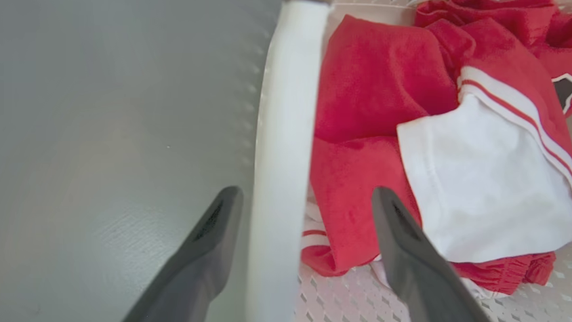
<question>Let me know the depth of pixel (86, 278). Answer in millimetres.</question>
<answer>214</answer>
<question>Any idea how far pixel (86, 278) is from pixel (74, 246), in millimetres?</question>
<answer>24</answer>
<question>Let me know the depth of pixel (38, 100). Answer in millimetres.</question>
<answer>183</answer>
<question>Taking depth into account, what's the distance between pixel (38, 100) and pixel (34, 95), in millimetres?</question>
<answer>3</answer>
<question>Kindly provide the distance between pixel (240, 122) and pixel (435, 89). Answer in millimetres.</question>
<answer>117</answer>
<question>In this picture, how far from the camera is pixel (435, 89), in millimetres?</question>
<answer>159</answer>
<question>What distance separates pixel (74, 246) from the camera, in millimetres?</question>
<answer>207</answer>
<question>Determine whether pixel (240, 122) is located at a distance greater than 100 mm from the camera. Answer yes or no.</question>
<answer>Yes.</answer>
